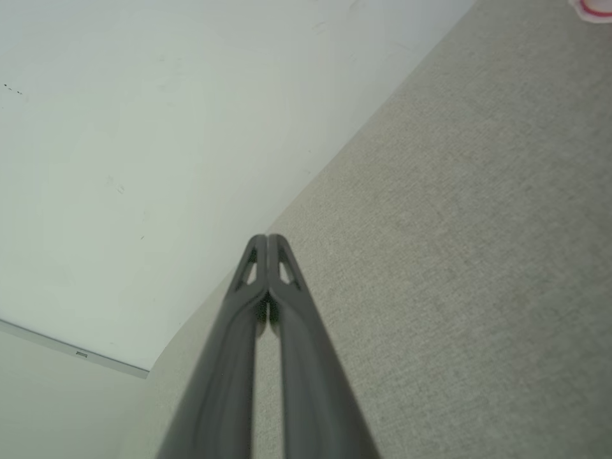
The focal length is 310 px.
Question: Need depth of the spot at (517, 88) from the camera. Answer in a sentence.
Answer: The depth is 0.225 m.

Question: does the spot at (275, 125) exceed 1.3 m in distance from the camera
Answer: no

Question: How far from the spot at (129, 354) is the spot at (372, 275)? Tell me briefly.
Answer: 1.093 m

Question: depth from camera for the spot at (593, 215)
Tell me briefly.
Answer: Roughly 0.156 m.

